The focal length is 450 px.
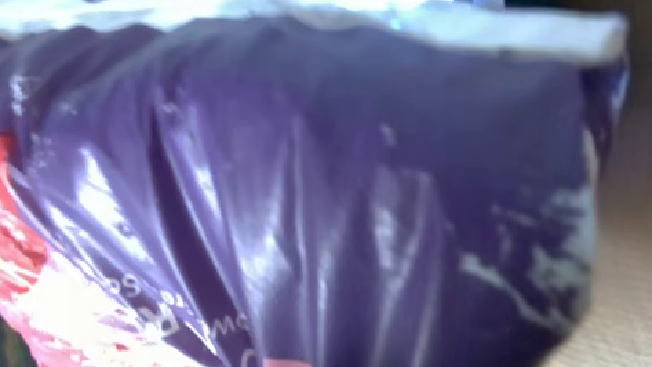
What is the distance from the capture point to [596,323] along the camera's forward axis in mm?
175

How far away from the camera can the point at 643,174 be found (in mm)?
162

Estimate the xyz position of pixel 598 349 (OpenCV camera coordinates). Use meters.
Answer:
(0.109, 0.066, 0.175)

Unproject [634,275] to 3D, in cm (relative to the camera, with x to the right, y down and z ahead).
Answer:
(11.6, 3.4, 16.5)

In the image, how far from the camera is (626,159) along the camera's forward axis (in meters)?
0.17

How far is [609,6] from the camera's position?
0.554 feet

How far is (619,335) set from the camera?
16.9cm

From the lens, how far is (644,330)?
0.535 feet

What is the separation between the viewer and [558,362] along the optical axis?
187 mm

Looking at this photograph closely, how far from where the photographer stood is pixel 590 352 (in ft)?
0.58

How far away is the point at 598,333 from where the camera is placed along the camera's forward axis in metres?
0.17

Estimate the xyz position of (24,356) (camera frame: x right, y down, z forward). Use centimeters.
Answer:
(-32.8, 18.8, 47.6)
